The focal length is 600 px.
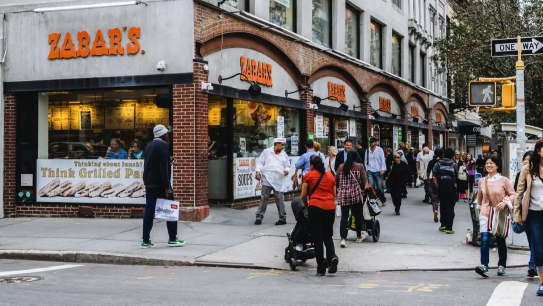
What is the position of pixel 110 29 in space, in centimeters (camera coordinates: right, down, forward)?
(-367, -282, 1370)

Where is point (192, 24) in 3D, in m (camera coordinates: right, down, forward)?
(-1.73, -2.82, 13.20)

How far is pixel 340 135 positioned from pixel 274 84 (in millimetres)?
6558

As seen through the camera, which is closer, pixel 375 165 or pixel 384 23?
pixel 375 165

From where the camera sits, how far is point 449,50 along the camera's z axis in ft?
84.2

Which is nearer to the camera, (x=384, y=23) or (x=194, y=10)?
(x=194, y=10)

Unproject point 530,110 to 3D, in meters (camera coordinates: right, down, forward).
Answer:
(9.90, -1.61, 22.92)

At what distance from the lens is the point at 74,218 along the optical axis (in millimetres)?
14102

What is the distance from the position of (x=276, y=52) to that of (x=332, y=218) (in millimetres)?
9640

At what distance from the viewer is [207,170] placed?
13758 millimetres

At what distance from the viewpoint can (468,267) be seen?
9164 millimetres

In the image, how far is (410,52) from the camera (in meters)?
34.4

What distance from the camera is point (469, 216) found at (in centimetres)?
1581

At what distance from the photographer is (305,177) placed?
8742 mm

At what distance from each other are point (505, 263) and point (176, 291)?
469 cm

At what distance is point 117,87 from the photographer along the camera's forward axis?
13.9 meters

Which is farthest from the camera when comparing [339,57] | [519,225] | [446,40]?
[446,40]

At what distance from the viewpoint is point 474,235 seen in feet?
35.8

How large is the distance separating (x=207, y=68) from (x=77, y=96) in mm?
3437

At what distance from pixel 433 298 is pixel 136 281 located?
150 inches

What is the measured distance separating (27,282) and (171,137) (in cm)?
629

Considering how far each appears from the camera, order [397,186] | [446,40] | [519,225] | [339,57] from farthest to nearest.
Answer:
[446,40] → [339,57] → [397,186] → [519,225]

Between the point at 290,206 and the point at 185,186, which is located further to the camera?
the point at 290,206
